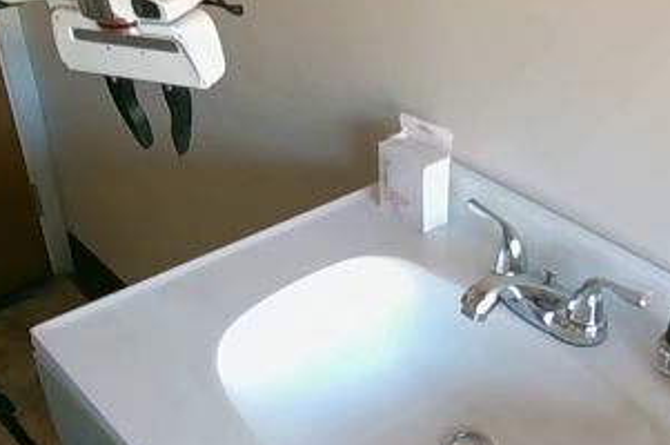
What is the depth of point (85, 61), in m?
0.960
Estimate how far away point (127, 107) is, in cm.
99.0
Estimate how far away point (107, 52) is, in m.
0.939
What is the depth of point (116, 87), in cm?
97.7
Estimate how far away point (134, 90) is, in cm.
98.6
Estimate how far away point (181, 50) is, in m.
0.895
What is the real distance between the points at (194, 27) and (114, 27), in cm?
8.6
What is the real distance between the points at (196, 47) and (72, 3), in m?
0.163
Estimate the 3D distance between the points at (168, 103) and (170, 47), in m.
0.077
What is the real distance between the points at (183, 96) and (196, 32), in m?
0.102
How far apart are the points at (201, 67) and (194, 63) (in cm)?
0.8
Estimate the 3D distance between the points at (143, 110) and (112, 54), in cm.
8.4
